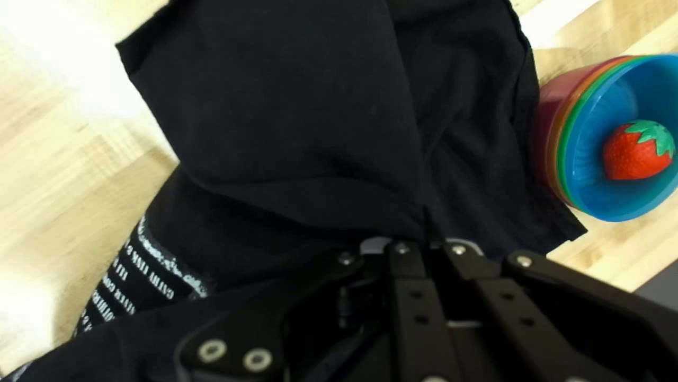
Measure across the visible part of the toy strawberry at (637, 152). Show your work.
True size ≈ 4.7 cm
Edges: (632, 122), (643, 178)
Size in pixels = sqrt((643 - 632)^2 + (178 - 122)^2) = 57 px
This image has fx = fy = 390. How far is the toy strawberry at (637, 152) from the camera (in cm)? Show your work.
Depth = focal length * true size / size in pixels = 390 * 4.7 / 57 = 32.2 cm
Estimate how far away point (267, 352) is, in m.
0.086
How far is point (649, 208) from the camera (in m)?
0.315
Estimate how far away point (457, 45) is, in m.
0.306
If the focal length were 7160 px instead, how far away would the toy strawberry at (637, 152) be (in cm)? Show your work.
Depth = focal length * true size / size in pixels = 7160 * 4.7 / 57 = 590.4 cm
